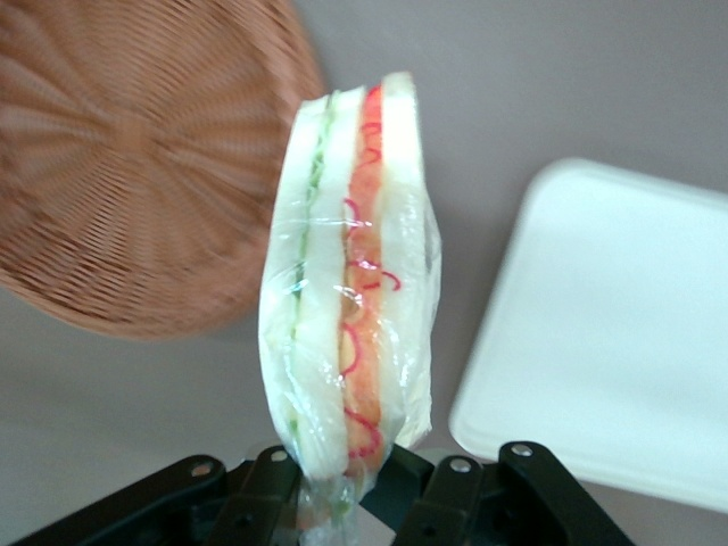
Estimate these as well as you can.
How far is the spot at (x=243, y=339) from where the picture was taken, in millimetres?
I'd say 390mm.

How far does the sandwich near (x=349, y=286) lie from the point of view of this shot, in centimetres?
The sandwich near (x=349, y=286) sits about 11.6cm away.

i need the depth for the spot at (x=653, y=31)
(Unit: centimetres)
I'd say 29.9cm.

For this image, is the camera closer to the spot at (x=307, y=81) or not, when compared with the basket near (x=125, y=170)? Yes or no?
yes

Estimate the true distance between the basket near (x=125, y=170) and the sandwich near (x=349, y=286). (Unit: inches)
About 11.6in, straight-line.

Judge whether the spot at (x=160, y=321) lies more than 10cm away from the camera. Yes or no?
yes

